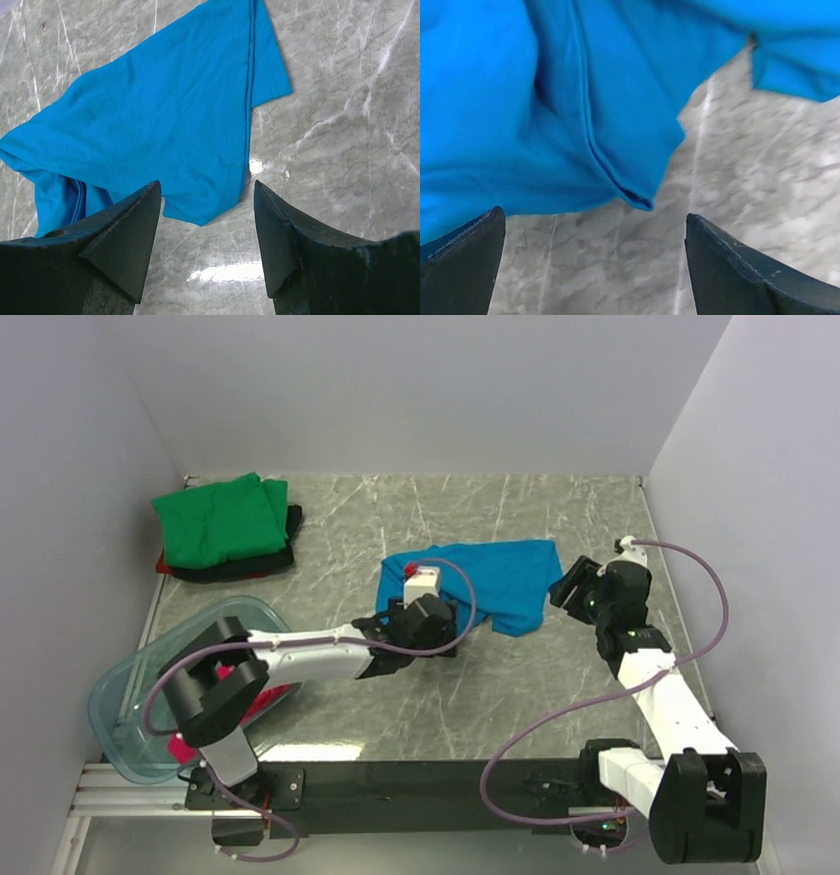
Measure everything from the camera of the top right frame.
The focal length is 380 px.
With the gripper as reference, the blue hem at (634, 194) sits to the right.
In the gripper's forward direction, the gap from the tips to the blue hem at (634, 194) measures 30 millimeters.
